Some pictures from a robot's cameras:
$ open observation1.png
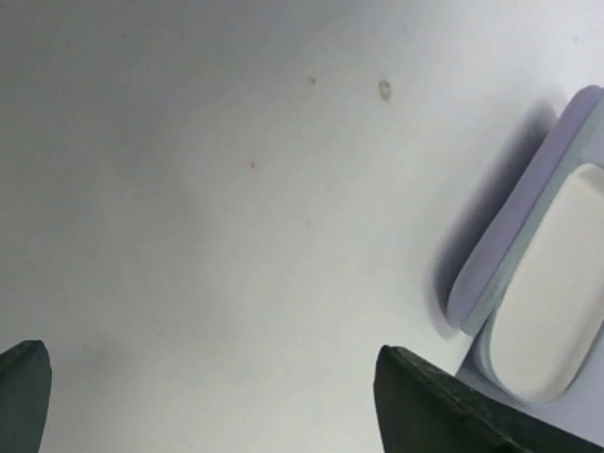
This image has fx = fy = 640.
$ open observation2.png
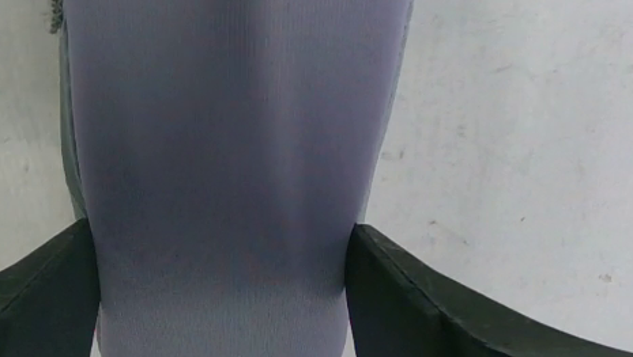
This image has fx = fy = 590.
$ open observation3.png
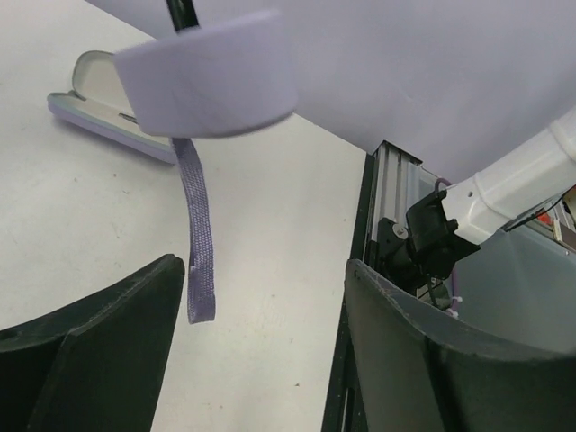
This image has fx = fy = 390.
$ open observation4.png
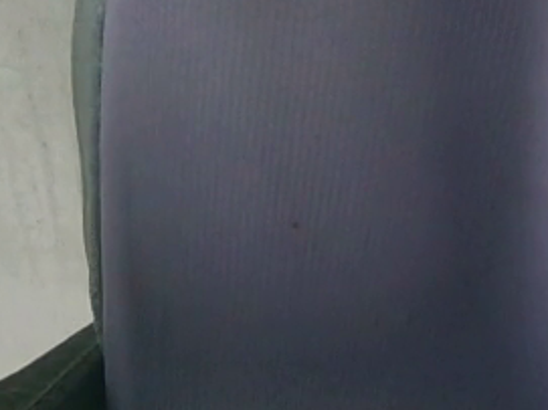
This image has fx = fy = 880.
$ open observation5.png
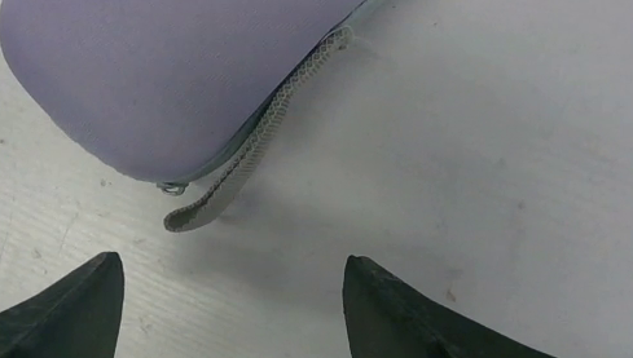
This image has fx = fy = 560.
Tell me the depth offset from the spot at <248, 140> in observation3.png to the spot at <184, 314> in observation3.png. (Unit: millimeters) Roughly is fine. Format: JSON {"value_mm": -208}
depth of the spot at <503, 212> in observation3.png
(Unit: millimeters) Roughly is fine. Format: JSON {"value_mm": 439}
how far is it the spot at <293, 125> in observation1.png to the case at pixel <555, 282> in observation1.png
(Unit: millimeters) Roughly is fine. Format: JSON {"value_mm": 254}
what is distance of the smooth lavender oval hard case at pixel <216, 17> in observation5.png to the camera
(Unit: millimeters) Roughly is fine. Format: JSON {"value_mm": 122}
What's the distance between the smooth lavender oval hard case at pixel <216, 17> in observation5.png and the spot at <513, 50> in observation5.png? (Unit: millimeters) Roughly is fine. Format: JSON {"value_mm": 100}
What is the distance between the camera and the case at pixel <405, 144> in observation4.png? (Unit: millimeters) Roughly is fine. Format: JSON {"value_mm": 91}
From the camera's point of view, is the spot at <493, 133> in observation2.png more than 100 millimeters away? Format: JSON {"value": true}
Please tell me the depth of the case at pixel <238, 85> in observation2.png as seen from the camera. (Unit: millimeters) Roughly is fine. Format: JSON {"value_mm": 118}
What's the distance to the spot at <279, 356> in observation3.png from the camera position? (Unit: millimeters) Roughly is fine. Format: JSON {"value_mm": 440}
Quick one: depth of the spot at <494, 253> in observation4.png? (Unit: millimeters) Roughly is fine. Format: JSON {"value_mm": 95}
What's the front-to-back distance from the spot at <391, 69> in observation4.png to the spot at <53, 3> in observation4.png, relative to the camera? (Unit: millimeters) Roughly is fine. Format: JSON {"value_mm": 44}
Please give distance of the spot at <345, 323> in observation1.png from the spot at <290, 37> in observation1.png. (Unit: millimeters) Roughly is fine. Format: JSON {"value_mm": 150}
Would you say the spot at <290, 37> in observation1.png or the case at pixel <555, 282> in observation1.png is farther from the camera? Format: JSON {"value": "case at pixel <555, 282> in observation1.png"}
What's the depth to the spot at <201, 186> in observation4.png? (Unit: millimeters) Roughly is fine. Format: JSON {"value_mm": 95}
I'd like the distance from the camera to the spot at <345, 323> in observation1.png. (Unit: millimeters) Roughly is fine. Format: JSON {"value_mm": 351}
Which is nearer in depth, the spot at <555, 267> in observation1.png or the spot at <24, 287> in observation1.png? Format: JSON {"value": "spot at <24, 287> in observation1.png"}
